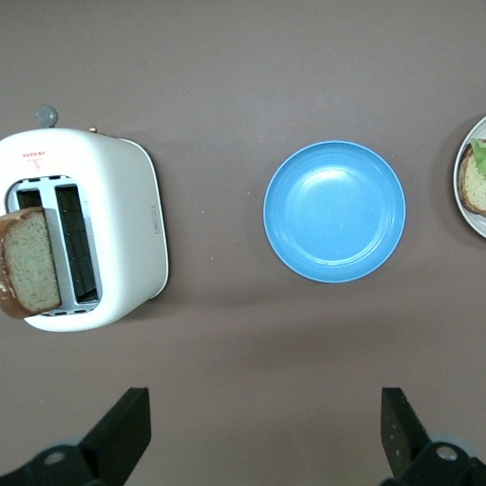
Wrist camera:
Relative to the jaws, the side-to-side position of the slice seen at (15, 242) is 254 millimeters left.
The approach depth from the fingertips to the slice seen at (15, 242) is about 212 millimeters.
The three-part move needed to put the fingertips on the plate seen at (334, 203) is 71 millimeters right, 90 millimeters up and 410 millimeters forward.
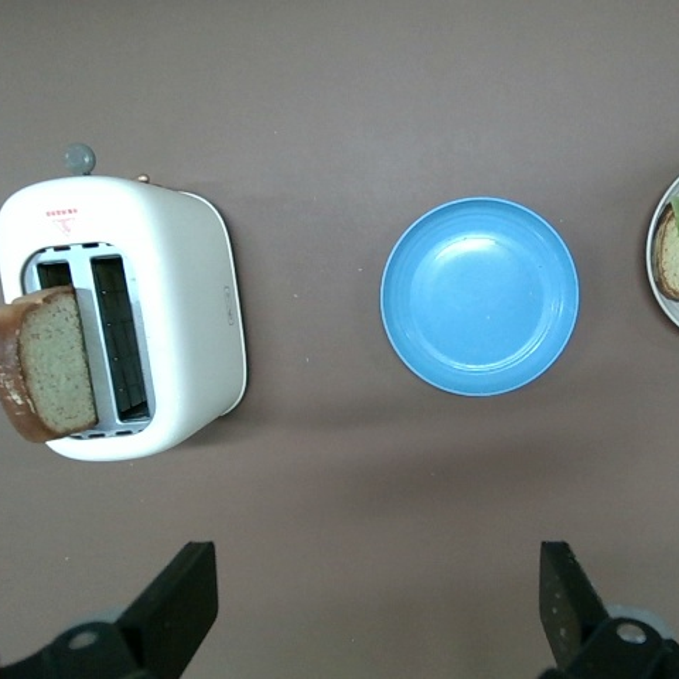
Relative to the jaws, the side-to-side position of the plate seen at (481, 289) is 78 millimeters right.
The approach depth from the fingertips to the plate seen at (481, 289) is about 410 millimeters.
The three-part move needed to put the fingertips on the toaster seen at (142, 248) is 196 millimeters left, 113 millimeters up and 257 millimeters forward.
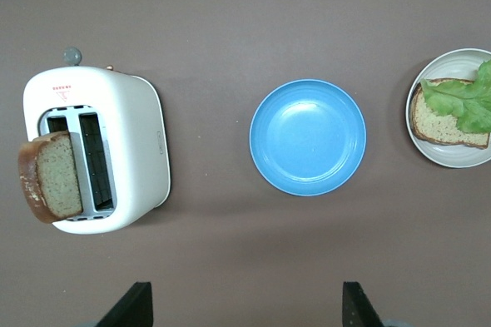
Relative to the jaws, the side-to-side position of the plate seen at (308, 129) is 78 millimeters right.
The approach depth from the fingertips to the plate seen at (308, 129) is about 409 millimeters.
The three-part move needed to put the fingertips on the toaster seen at (110, 111) is 194 millimeters left, 111 millimeters up and 257 millimeters forward.
